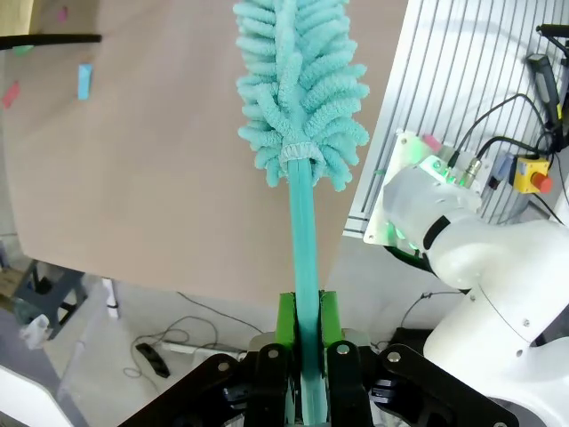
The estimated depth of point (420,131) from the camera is 565 millimeters.
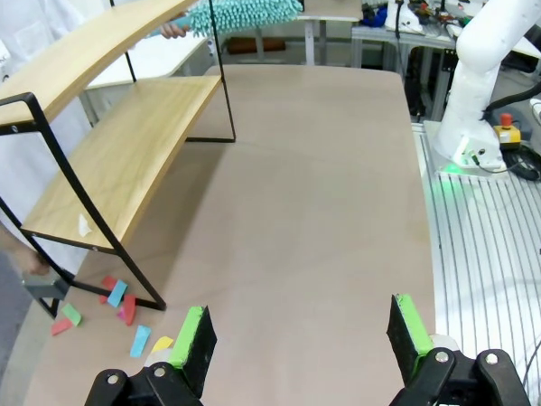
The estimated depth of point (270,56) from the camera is 3092 millimeters.
